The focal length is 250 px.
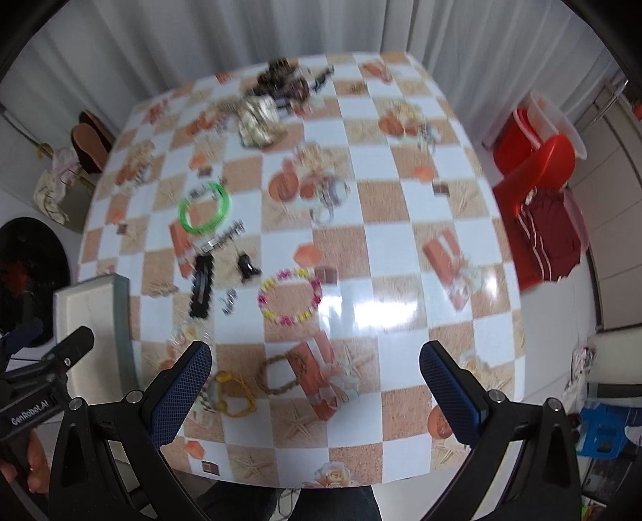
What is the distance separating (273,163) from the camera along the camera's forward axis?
0.329 m

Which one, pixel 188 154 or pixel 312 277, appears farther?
pixel 188 154

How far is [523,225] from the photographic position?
54.6cm

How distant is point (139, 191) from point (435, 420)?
1.863 feet

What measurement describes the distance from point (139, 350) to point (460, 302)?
17.22 inches

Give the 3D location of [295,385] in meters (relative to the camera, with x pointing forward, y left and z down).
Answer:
(0.257, 0.022, 0.126)

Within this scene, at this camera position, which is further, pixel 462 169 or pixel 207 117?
pixel 207 117

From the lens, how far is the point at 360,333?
0.267 metres

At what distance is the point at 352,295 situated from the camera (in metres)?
0.278

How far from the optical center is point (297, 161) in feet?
1.071

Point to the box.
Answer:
(92, 309)

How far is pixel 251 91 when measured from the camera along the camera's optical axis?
1.110 ft

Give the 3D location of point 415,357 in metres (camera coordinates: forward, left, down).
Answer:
(0.256, -0.117, 0.096)

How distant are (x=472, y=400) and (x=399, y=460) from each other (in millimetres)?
250

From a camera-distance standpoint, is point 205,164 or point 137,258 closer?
point 137,258

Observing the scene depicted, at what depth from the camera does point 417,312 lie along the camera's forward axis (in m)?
0.267

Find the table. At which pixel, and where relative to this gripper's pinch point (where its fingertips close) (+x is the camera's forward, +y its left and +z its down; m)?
(401, 248), offset (0.157, -0.105, -0.067)

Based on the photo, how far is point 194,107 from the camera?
1.265 ft

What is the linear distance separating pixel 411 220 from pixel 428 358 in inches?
9.26

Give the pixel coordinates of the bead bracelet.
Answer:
[290,295]

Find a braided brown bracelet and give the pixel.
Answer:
(281, 375)
